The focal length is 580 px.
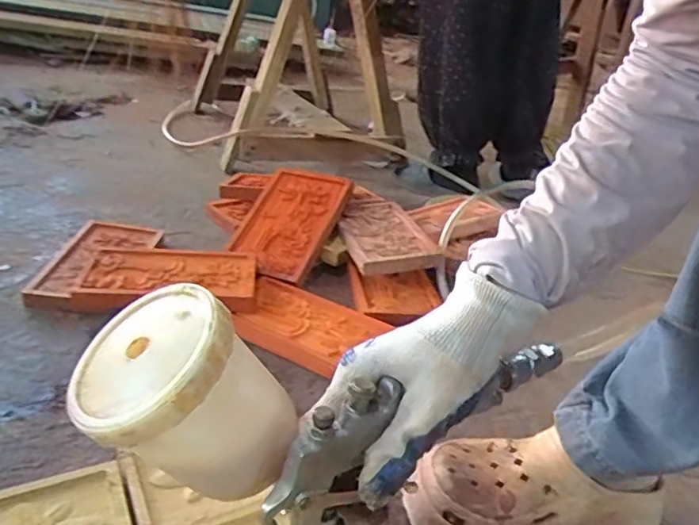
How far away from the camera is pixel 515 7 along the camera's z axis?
126.6 cm

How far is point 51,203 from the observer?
1187 mm

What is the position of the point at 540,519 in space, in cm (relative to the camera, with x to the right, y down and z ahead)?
(17.9, 24.1, 54.2)

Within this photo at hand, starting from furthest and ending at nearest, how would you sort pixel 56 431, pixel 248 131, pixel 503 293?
pixel 248 131 > pixel 56 431 > pixel 503 293

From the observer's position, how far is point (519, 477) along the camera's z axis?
54.9cm

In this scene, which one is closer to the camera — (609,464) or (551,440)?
(609,464)

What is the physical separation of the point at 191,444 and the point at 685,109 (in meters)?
0.321

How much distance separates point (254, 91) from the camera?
1.415 metres

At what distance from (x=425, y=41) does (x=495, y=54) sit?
160 millimetres

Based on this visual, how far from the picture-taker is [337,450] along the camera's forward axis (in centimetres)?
30.8

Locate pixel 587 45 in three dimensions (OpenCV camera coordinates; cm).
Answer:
(97.3, -88.5, 235.3)

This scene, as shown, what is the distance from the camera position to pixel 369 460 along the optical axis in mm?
307

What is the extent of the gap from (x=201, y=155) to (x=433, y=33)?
0.646 m

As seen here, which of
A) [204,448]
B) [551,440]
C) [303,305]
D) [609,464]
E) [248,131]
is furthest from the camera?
[248,131]

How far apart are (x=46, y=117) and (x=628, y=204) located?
1.785 meters

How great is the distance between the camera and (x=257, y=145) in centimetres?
137.7

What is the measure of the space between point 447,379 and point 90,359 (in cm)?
19.0

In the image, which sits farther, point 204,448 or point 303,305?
point 303,305

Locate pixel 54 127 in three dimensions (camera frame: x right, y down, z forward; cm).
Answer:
(-84.5, -38.7, 165.0)

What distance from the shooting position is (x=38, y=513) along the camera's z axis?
51.3 centimetres

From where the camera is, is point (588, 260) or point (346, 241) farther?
point (346, 241)

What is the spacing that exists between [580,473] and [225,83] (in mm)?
1942

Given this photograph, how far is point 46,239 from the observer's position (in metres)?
1.018
